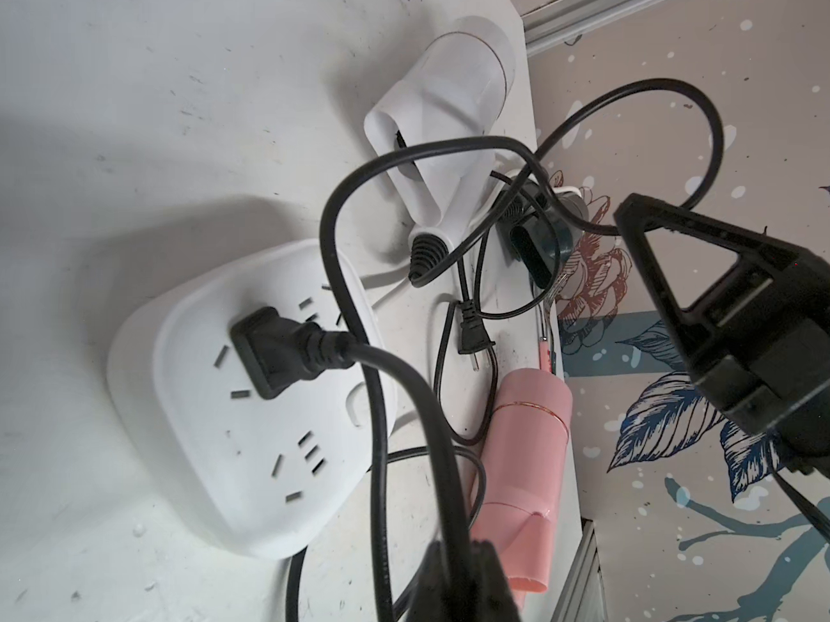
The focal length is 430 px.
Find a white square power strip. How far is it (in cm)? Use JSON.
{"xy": [257, 466], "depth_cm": 14.6}
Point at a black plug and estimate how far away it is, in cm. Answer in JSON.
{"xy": [474, 338], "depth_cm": 34.3}
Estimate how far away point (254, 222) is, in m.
0.19
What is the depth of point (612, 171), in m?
0.63
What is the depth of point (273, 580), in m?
0.18
